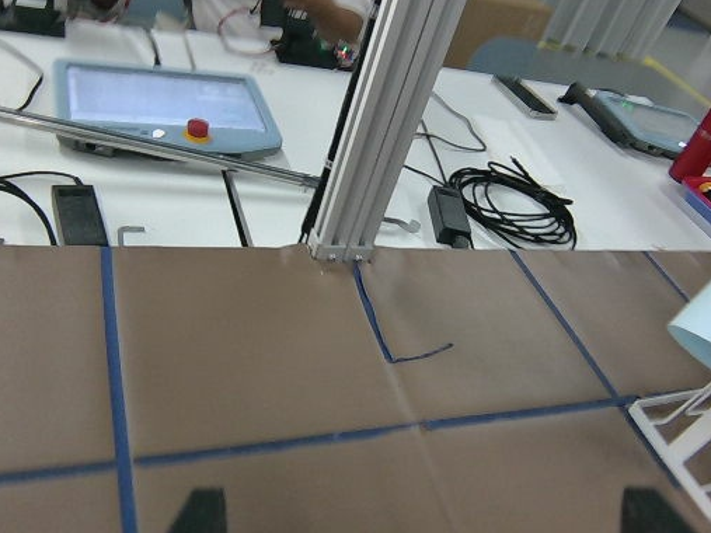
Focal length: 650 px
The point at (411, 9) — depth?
About 522 mm
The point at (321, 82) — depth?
About 1209 mm
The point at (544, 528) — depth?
About 535 mm
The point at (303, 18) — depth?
About 1219 mm
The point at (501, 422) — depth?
About 607 mm
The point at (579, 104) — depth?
About 1481 mm
